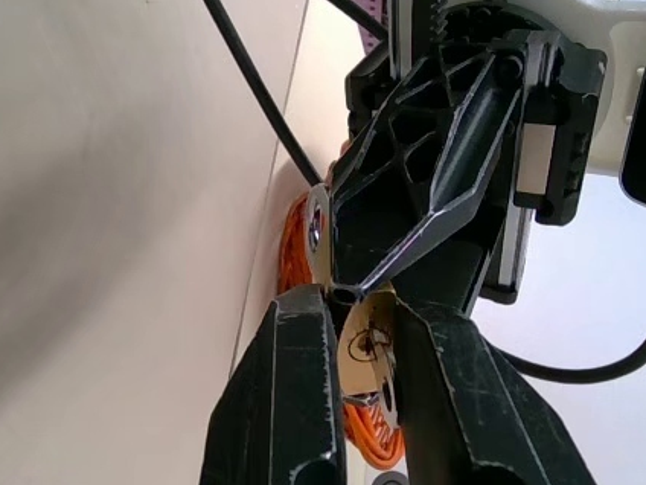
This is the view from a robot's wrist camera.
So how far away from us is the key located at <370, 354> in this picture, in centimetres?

10.0

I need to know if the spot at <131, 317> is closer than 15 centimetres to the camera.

nope

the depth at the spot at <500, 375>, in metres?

0.073

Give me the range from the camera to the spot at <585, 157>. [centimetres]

15.0

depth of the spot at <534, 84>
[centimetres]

14.7

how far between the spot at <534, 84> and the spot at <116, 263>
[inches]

6.9

